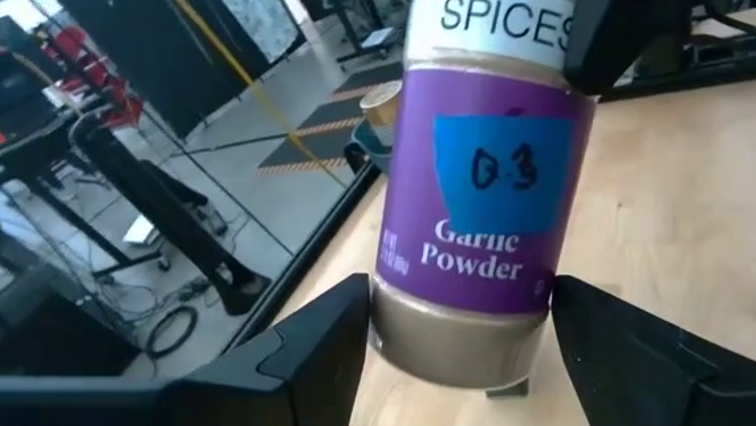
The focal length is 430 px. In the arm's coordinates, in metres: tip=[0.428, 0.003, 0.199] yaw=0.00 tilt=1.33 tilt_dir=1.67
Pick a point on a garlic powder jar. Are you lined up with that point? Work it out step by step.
Garlic powder jar: at (482, 209)
Where the gripper would land if lowered vertically: (464, 299)
Error right in the picture: about 0.013 m
Error up in the picture: about -0.005 m (measured parallel to the ground, though from here the point appears above the landing spot)
Picture right, in the arm's axes = (cos(yaw), sin(yaw)) = (cos(0.00), sin(0.00)) = (1.000, 0.000)
Picture up, in the arm's axes = (-sin(yaw), cos(yaw)) = (0.000, 1.000)
Move = error right * picture right + error up * picture up = 0.013 * (1.000, 0.000) + (-0.005) * (0.000, 1.000) = (0.013, -0.005) m
New position = tip + move = (0.428, 0.003) + (0.013, -0.005) = (0.441, -0.002) m
Distance to move = sqrt(0.013^2 + (-0.005)^2) = 0.014 m
Lined up (within 0.02 m)? 0.014 < 0.02, so yes
